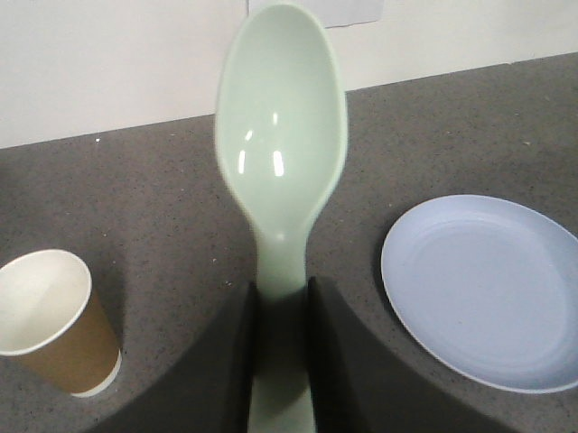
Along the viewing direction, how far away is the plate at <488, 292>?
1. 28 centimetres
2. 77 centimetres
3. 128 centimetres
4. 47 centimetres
4
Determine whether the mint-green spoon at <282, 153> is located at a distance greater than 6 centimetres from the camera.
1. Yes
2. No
1
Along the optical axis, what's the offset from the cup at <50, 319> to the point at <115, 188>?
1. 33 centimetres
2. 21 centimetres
2
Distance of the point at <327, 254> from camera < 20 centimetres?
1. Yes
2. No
2
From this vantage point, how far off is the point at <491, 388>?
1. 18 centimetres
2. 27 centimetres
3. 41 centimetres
3
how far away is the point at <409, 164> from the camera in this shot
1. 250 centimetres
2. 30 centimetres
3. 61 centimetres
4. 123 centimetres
3
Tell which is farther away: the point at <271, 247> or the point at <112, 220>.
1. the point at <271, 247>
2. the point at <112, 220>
2
